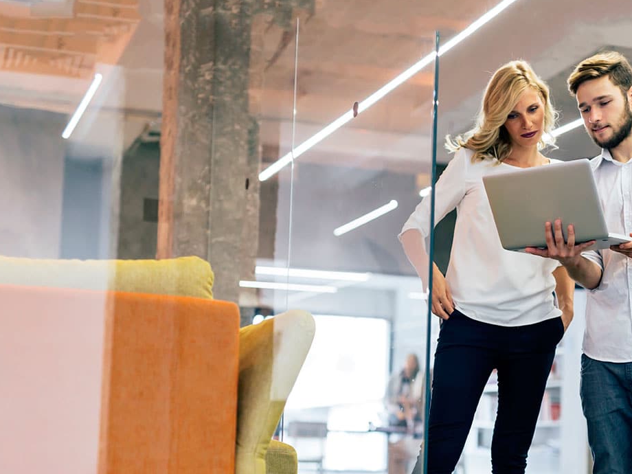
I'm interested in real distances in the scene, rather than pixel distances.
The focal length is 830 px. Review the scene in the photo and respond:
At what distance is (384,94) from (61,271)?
106cm

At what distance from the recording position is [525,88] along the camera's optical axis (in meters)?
2.08

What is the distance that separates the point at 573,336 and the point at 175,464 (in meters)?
4.45

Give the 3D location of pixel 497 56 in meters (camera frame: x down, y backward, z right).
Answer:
(-1.11, -5.06, 1.11)

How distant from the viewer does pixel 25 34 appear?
269 centimetres

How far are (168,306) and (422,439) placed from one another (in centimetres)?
57

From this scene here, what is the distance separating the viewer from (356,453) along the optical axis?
1989 millimetres

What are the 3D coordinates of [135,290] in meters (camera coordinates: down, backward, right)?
(0.10, -1.62, -0.35)

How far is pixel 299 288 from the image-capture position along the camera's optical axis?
233 centimetres

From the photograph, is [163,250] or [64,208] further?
[163,250]

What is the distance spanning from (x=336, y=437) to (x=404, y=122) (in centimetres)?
91

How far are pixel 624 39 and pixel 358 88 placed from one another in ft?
10.2

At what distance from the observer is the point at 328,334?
2030 millimetres

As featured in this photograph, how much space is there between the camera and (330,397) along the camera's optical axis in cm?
203

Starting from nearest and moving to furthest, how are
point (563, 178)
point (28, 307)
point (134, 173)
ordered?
point (28, 307) → point (563, 178) → point (134, 173)

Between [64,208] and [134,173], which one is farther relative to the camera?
[134,173]

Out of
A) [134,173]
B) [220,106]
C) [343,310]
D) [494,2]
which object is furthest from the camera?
[494,2]

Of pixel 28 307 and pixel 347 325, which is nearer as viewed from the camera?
pixel 28 307

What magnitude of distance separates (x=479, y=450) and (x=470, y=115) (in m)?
2.49

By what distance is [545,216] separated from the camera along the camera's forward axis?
183 centimetres

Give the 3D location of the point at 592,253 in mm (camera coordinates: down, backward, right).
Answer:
(41, -1994, 672)

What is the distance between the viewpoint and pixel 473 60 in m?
5.14

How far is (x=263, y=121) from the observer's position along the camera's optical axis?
10.4 feet
